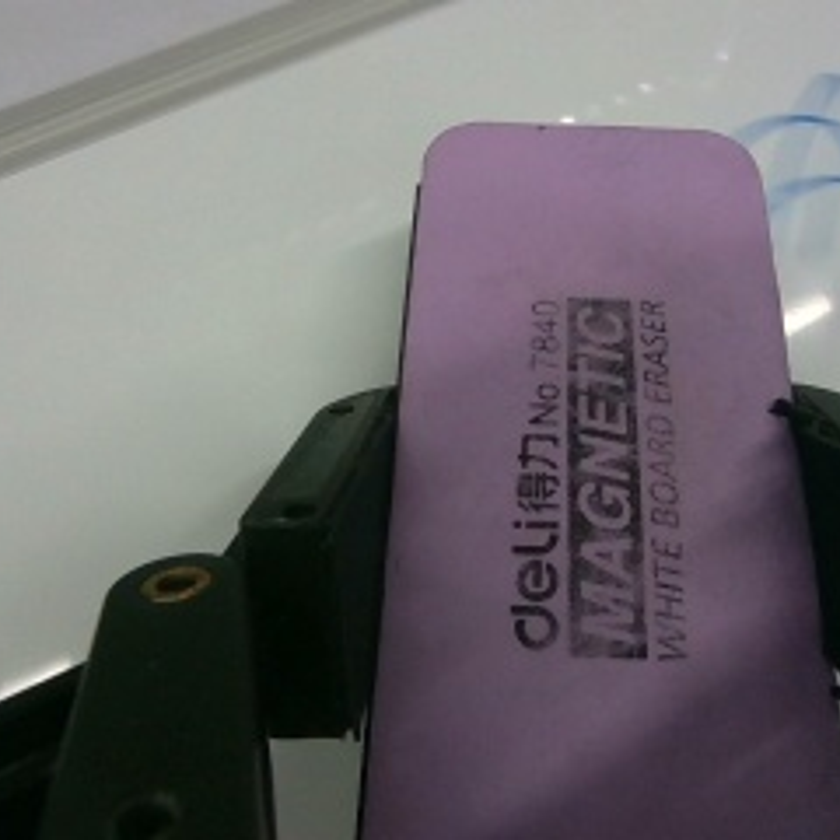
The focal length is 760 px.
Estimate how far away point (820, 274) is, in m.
0.136
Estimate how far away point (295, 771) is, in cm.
10.2
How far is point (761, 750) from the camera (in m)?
0.073
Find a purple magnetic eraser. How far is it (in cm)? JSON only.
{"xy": [603, 701], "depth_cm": 7.4}
